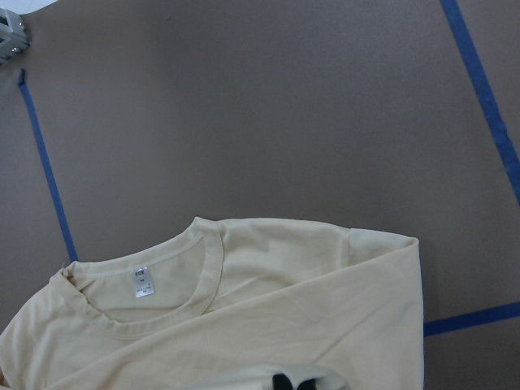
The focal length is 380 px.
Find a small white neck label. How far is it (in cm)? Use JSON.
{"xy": [143, 284], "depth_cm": 35.9}
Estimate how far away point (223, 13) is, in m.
0.331
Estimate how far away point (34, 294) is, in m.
0.397
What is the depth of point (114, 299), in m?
0.370
